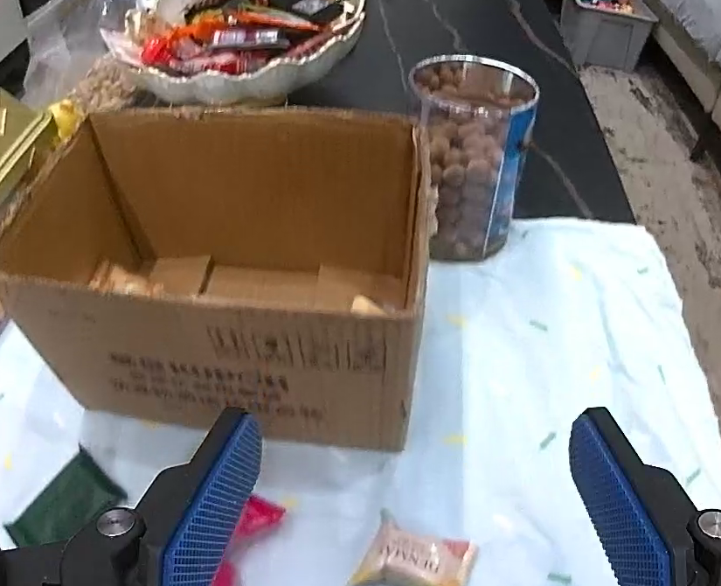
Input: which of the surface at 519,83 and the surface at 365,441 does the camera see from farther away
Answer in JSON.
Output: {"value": "surface at 519,83"}
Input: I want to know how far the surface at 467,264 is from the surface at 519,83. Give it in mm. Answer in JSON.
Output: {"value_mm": 151}
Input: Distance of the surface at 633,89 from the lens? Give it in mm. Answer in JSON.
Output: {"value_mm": 1403}
